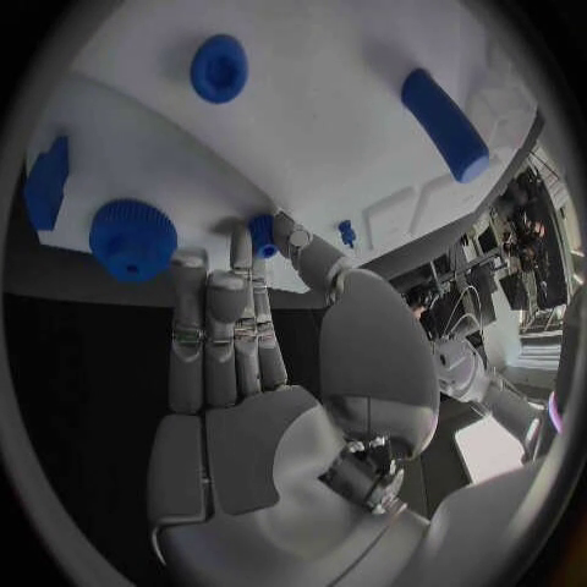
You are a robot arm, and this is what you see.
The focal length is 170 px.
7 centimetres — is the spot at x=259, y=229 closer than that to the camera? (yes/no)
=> No.
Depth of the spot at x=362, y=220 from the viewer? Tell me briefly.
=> About 15.2 centimetres.
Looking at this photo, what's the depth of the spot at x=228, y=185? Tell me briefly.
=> The camera is 8.3 centimetres from the spot at x=228, y=185.
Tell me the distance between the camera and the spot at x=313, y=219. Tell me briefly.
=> 13.5 centimetres.
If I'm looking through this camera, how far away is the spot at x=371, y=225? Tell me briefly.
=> Depth: 15.0 centimetres.
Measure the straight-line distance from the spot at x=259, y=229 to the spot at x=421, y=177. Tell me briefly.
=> Roughly 14.2 centimetres in a straight line.
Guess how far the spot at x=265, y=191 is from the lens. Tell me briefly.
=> The depth is 9.5 centimetres.
